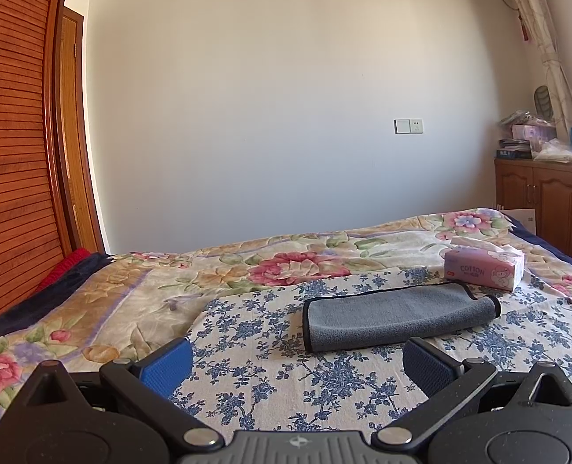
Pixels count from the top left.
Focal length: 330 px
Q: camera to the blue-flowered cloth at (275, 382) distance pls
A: approximately 0.369 m
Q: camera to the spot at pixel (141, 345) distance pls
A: approximately 0.538 m
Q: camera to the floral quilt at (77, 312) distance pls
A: approximately 0.620 m
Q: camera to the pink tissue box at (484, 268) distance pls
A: approximately 0.536 m
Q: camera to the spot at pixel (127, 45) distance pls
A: approximately 1.650 m
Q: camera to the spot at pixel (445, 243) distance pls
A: approximately 0.897 m
